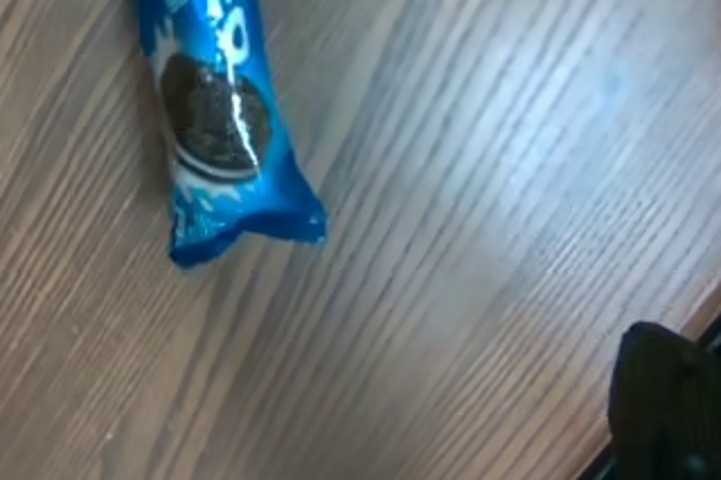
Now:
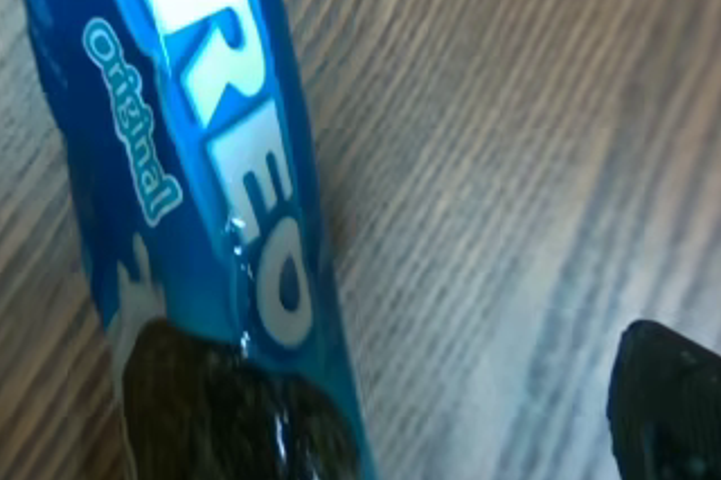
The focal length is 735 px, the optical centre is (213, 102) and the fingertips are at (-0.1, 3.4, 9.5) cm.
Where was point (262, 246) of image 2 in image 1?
[224, 20]
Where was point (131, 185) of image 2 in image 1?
out of view
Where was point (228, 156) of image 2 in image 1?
out of view
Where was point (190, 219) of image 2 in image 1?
[191, 10]
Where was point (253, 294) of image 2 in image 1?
[220, 41]
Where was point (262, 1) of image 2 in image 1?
out of view
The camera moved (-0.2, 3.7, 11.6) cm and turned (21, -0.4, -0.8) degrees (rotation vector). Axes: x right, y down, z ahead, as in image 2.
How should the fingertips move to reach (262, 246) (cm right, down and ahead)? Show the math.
In image 1: (224, 20)
Lens distortion: small
With the camera's turn undone = (224, 20) rotated by (-21, 0.4, 0.8) degrees = (229, 294)
Parallax in y = 294 - 246 = 48 px
Pixels from centre = 294 - 102 = 192 px
Depth = (focal length * move down - pixels from centre * move ahead) / parallax = (735 * 3.7 - 192 * 11.6) / 48 = (2719.5 - 2227.2) / 48 = 492.3 / 48 = 10.3 cm
Right of the camera = (x - centre x) * depth / focal length = (262 - 213) * 10.3 / 735 = 0.7 cm
Down from the camera = (y - centre y) * depth / focal length = (246 - 102) * 10.3 / 735 = 2.0 cm
From the fingertips = (right, down, depth) - fingertips = (0.7, 2.0, 10.3) - (-0.1, 3.4, 9.5) = (0.8, -1.4, 0.8) cm
Would the fingertips close on that exact spot? maybe
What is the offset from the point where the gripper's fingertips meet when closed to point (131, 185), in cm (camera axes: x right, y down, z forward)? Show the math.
In image 1: out of view, so can't triangulate
Estimated depth ≈ 10.9 cm
Right of the camera = (x - centre x) * depth / focal length = (131 - 213) * 10.9 / 735 = -1.2 cm
Down from the camera = (y - centre y) * depth / focal length = (185 - 102) * 10.9 / 735 = 1.2 cm
From the fingertips = (right, down, depth) - fingertips = (-1.2, 1.2, 10.9) - (-0.1, 3.4, 9.5) = (-1.1, -2.2, 1.4) cm
Would the fingertips close on that exact spot? no
